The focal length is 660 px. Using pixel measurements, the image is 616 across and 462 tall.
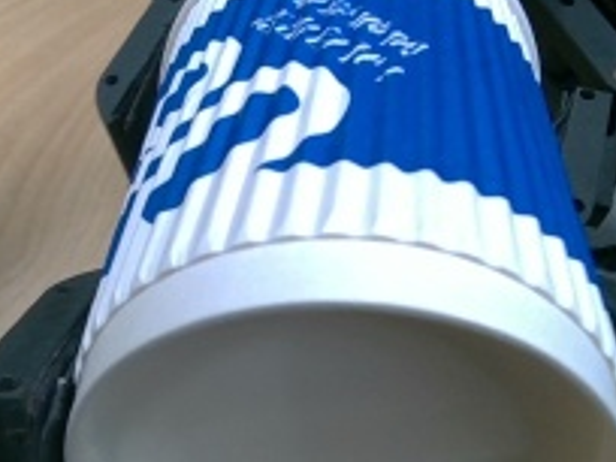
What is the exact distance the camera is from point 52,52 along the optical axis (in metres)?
0.372

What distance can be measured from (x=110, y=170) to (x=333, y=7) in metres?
0.246

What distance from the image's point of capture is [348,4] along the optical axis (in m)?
0.085

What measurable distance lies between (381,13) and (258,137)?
1.07 inches

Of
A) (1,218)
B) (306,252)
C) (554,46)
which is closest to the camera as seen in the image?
(306,252)

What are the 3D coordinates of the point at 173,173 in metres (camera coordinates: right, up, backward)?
(-0.015, 0.006, -0.070)

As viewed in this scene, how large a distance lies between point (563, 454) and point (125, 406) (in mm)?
45

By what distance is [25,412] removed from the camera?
2.48 inches

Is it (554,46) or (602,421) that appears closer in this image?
(602,421)

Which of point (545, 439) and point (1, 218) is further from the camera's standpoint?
point (1, 218)

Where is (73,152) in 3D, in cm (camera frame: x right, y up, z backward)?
(-11.3, 3.8, -31.3)

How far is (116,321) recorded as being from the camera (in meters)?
0.062

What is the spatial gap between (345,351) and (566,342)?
0.78 inches

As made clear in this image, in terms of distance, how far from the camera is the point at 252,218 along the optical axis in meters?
0.061

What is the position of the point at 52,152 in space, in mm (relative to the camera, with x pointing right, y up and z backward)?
(-122, 37, -309)

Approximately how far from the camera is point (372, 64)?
7.6 centimetres

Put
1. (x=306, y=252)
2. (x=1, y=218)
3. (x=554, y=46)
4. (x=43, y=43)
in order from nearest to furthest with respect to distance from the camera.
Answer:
(x=306, y=252) < (x=554, y=46) < (x=1, y=218) < (x=43, y=43)

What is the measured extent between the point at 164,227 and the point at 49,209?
23.8 centimetres

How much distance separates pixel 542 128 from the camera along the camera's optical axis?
0.272ft

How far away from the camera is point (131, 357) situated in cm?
5.9

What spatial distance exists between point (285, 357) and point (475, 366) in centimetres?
1.8

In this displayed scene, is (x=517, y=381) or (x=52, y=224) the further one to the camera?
(x=52, y=224)

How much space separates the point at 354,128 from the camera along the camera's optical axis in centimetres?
6.8
